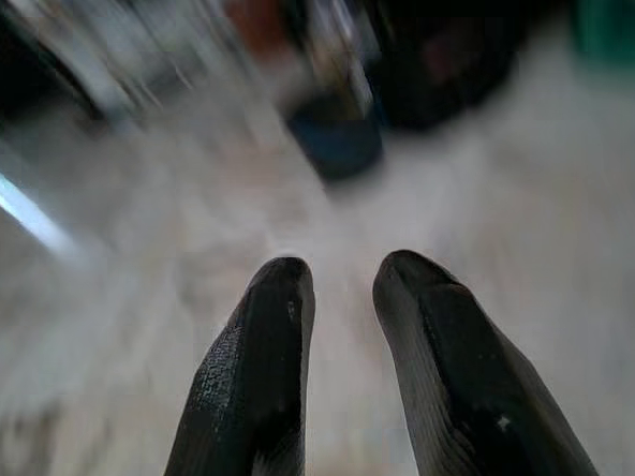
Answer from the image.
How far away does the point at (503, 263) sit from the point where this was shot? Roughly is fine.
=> 0.85 meters
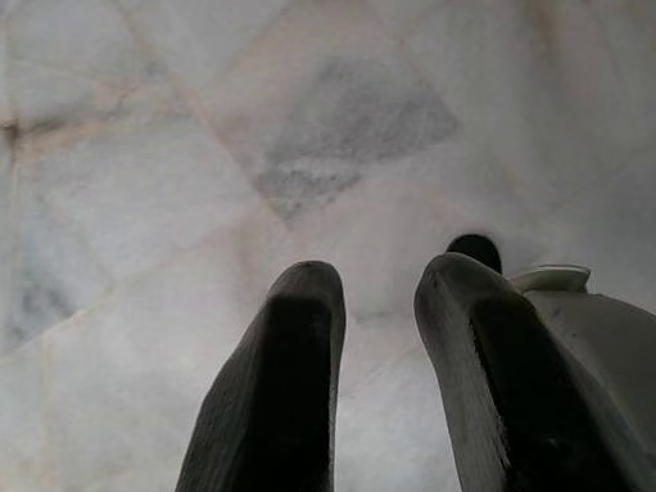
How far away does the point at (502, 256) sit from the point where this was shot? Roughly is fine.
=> 0.64 meters
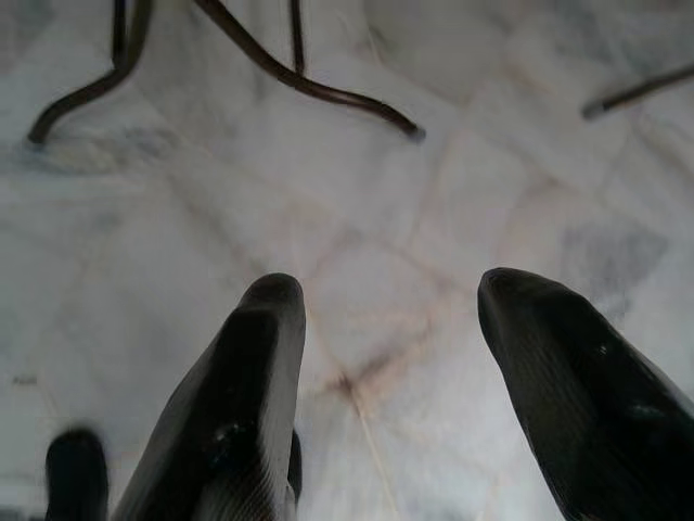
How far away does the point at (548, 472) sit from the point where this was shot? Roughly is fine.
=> 0.08 meters
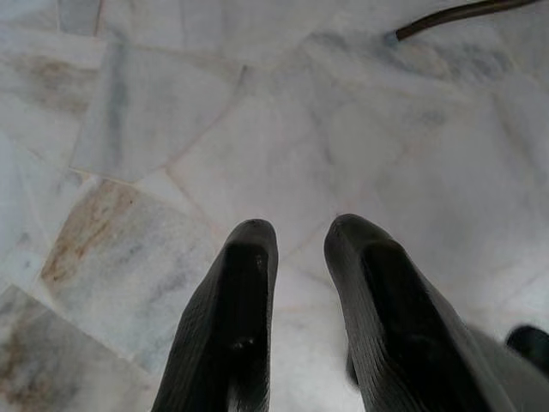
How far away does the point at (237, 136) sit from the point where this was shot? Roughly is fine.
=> 0.74 meters
